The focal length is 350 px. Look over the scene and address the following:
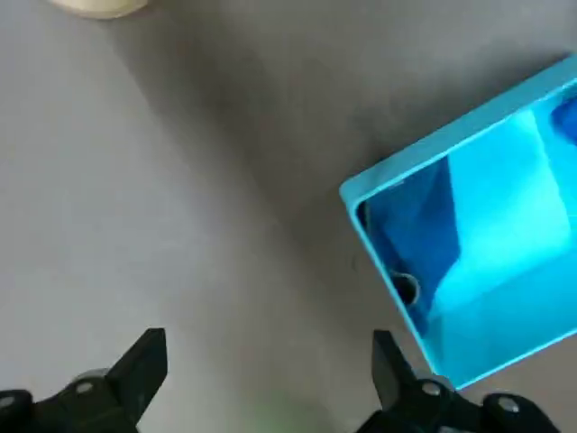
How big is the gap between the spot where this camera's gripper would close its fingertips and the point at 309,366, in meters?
0.339

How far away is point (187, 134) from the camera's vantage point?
0.368 metres

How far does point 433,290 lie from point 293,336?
184 millimetres

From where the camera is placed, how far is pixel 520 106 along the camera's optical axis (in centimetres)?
28.6

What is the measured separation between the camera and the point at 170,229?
0.396m

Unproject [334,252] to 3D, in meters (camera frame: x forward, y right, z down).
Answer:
(0.418, 0.052, 0.036)

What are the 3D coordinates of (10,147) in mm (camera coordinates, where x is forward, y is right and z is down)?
(360, -290, -77)

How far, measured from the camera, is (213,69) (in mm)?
352

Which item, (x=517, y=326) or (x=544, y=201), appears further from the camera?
(x=544, y=201)

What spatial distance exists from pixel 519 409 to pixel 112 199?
0.395 meters

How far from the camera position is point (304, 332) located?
1.466ft

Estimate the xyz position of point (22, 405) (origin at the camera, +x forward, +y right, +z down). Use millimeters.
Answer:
(92, -71, 49)

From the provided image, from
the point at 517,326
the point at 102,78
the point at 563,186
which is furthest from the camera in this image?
the point at 563,186

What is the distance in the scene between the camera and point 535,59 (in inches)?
14.53

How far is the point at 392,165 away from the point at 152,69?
0.842 feet

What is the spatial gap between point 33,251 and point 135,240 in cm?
11.5

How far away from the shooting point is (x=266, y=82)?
0.359 metres

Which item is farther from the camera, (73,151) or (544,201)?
(544,201)

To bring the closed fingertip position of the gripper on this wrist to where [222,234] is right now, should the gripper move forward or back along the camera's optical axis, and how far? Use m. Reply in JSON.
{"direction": "forward", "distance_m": 0.246}

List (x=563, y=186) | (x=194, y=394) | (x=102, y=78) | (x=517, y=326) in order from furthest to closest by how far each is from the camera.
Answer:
(x=194, y=394)
(x=563, y=186)
(x=517, y=326)
(x=102, y=78)

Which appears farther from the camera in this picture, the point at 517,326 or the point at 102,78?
the point at 517,326

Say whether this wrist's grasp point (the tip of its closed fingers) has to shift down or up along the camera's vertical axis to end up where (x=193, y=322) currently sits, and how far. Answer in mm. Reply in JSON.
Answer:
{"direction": "down", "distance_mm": 74}

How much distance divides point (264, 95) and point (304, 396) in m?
0.390

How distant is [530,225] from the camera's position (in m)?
0.421

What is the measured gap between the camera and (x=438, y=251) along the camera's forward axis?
411 mm

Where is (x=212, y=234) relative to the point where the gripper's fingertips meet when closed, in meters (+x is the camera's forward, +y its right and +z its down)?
(0.245, -0.081, -0.035)

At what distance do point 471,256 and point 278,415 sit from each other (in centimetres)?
33.4
